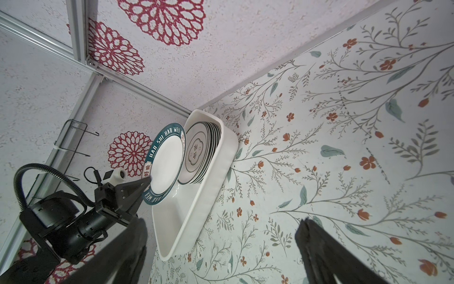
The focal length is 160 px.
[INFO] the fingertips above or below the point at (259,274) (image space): above
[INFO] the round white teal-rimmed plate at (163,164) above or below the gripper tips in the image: above
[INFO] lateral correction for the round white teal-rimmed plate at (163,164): left
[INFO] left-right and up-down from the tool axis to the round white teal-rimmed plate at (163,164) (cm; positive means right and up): [-15.3, -14.8]
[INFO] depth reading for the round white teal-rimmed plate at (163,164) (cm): 40.0
